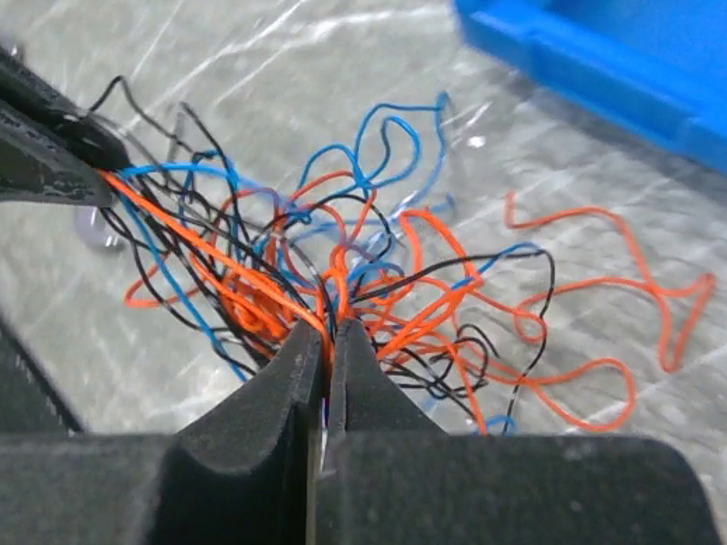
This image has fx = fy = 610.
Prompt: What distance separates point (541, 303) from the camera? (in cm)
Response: about 27.6 cm

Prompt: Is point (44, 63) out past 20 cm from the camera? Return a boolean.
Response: true

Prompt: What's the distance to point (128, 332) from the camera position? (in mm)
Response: about 348 mm

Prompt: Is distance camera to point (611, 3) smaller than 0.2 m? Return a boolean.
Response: false

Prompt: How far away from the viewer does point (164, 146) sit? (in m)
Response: about 0.371 m

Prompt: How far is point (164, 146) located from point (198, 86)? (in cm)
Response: about 4.3 cm

